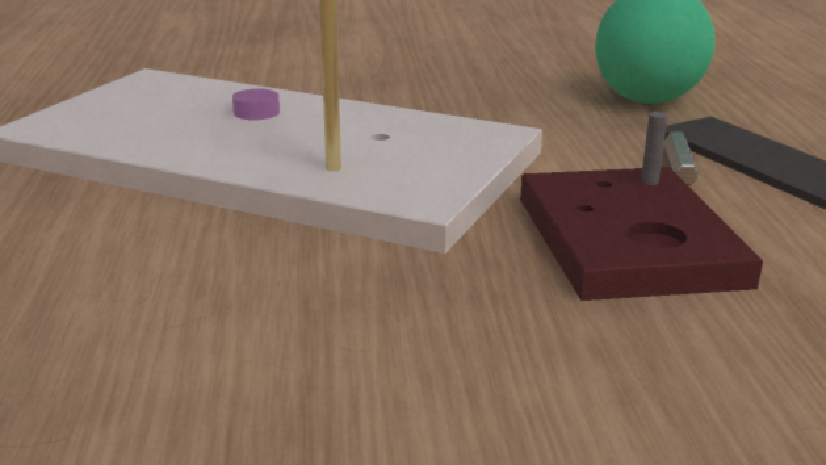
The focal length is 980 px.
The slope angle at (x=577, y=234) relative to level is 0°.
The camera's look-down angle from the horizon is 25°.
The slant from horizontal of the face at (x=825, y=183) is 0°.
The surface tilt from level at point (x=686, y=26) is 61°.
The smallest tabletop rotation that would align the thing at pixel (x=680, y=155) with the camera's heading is 7°.
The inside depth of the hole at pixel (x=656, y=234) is 0.3 centimeters.
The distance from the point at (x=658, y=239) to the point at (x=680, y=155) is 6.7 centimeters.
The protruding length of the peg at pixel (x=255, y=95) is 0.7 centimeters.
